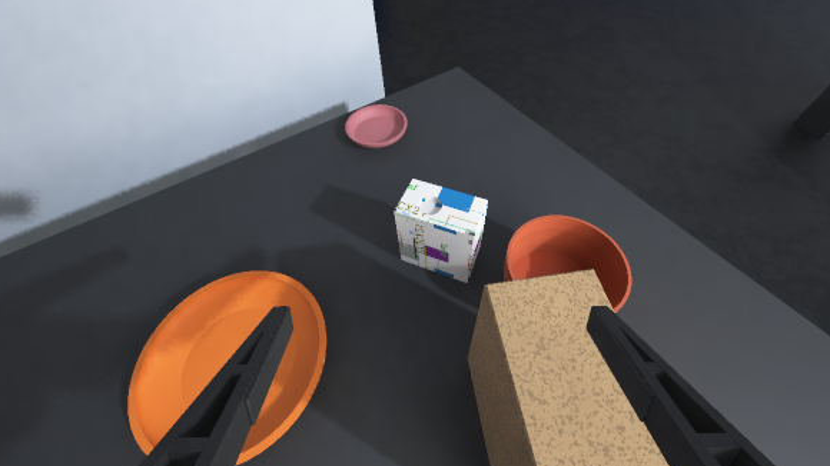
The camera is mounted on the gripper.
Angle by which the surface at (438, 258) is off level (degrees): 90
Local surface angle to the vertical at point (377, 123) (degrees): 89
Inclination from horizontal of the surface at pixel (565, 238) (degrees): 84
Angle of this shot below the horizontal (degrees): 56
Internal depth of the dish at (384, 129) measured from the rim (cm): 1
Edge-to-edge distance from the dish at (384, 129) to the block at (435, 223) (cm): 11
